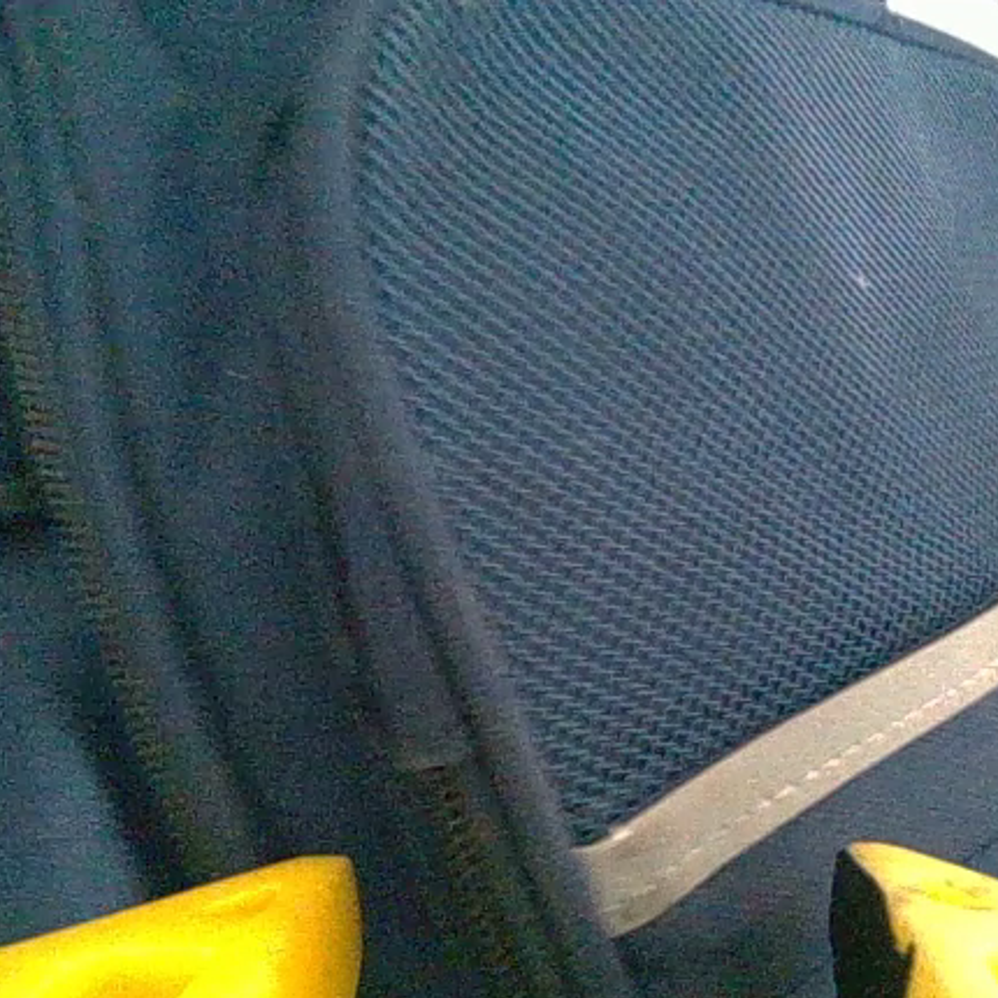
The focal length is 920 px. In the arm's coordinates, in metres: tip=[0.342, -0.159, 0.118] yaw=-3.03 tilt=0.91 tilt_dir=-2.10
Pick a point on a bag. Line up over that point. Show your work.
Bag: at (620, 453)
Going straight down, the gripper lands at: (592, 897)
Gap right in the picture ~ 0.002 m
Gap up in the picture ~ 0.048 m
Picture right, in the arm's axes = (cos(yaw), sin(yaw)) = (cos(-3.03), sin(-3.03)) = (-0.994, -0.111)
Picture up, in the arm's axes = (-sin(yaw), cos(yaw)) = (0.111, -0.994)
Move = gap right * picture right + gap up * picture up = 0.002 * (-0.994, -0.111) + 0.048 * (0.111, -0.994) = (0.003, -0.048) m
Target = tip + move = (0.342, -0.159) + (0.003, -0.048) = (0.345, -0.207) m
Distance to move = sqrt(0.003**2 + (-0.048)**2) = 0.048 m
Already lined up (within 0.02 m)? 0.048 >= 0.02, so no
